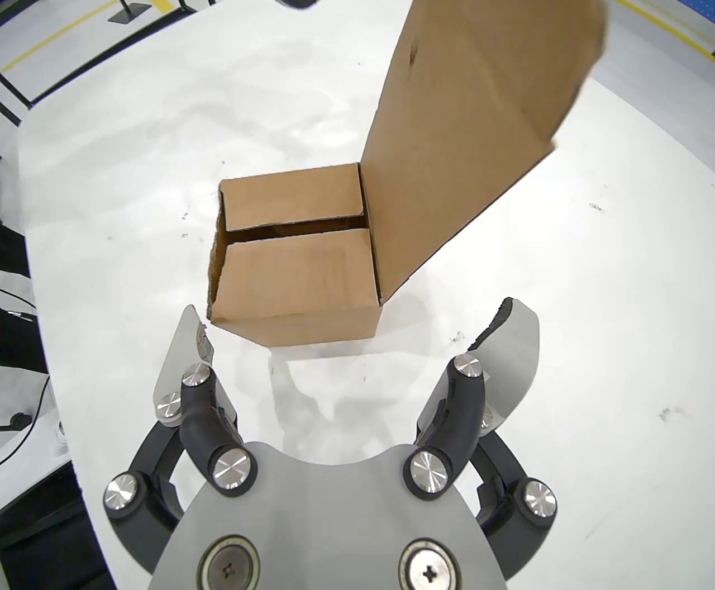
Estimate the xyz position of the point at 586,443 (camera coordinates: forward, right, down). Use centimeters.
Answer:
(15.3, 15.5, 9.6)

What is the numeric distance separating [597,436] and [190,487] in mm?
259

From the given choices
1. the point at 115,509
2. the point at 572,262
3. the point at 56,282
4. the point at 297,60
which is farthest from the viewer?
the point at 297,60

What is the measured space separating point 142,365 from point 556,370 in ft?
0.961

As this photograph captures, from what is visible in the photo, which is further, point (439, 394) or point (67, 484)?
point (67, 484)

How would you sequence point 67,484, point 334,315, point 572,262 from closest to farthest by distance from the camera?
point 334,315 → point 572,262 → point 67,484

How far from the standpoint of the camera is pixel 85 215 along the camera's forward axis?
0.851ft

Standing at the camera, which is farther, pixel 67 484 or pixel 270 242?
pixel 67 484

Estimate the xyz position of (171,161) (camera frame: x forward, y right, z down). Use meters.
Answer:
(0.271, -0.170, -0.130)

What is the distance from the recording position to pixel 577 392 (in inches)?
6.44

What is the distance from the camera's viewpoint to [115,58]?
362mm

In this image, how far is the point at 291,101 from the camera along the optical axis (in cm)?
28.3

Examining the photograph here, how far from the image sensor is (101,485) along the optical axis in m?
0.173

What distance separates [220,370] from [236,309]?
0.097 m

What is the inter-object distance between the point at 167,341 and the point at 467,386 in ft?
0.692

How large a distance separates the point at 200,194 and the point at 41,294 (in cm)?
16.6

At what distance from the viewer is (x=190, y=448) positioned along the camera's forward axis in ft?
0.224

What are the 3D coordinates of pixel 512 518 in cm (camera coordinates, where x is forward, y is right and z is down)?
(6.0, 4.2, 5.5)

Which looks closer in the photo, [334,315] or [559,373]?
[334,315]

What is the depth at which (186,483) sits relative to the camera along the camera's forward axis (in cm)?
16.9

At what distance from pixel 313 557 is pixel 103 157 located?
15.64 inches

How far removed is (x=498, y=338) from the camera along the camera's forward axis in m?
0.078

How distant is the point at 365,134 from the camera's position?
0.256 metres
